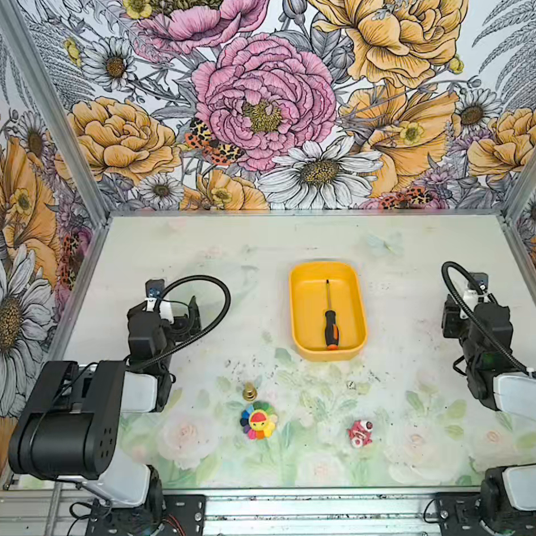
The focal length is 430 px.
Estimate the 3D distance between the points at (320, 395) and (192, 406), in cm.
26.5
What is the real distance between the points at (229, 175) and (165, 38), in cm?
37.7
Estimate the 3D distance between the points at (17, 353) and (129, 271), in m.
0.309
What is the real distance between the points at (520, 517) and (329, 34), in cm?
95.6
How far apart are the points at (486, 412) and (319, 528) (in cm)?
40.4
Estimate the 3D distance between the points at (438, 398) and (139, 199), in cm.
94.2
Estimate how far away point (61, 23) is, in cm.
87.8
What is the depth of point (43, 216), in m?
0.999
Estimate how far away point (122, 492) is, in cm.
58.5
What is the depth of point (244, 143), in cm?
110.6
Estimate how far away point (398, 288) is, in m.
1.086
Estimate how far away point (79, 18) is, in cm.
87.0
